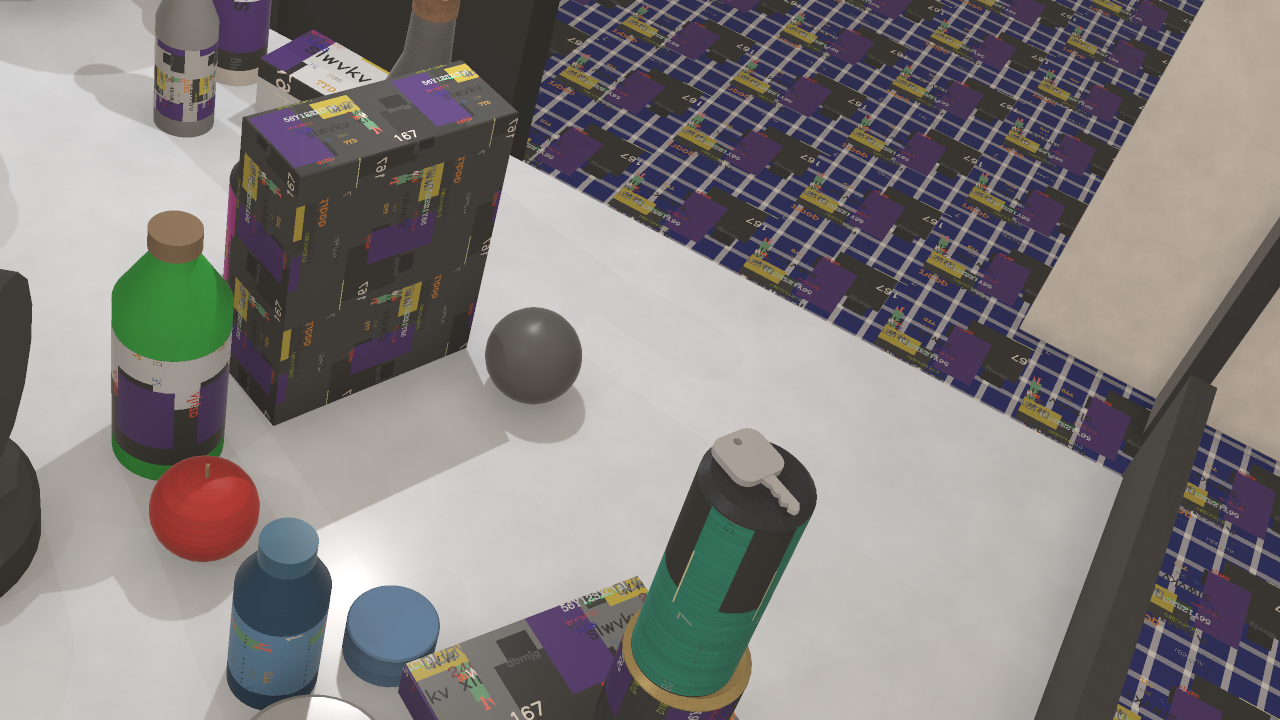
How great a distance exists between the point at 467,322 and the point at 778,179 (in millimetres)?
1758

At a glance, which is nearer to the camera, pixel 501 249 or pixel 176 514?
pixel 176 514

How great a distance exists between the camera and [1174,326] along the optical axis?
2.444 m

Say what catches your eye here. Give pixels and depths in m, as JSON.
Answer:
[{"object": "can", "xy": [718, 577], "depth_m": 0.650}, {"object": "ball", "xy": [533, 355], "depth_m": 0.995}]

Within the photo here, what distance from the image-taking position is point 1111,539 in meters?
1.032

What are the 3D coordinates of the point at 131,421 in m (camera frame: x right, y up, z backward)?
(-0.302, -0.037, -0.888)

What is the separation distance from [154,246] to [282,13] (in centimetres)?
181.5

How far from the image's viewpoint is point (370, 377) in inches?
39.72

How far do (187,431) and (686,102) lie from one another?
6.732 ft

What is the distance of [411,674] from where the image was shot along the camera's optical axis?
0.832 m

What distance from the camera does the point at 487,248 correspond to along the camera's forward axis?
3.285ft

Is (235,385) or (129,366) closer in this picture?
(129,366)

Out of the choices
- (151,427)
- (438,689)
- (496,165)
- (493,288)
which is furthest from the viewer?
(493,288)

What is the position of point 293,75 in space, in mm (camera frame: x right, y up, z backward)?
(-260, 214, -1124)

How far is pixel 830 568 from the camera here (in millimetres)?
1000

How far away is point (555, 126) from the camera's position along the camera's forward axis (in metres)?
2.686

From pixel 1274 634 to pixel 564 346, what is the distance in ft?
5.276

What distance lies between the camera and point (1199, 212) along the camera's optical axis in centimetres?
231.9
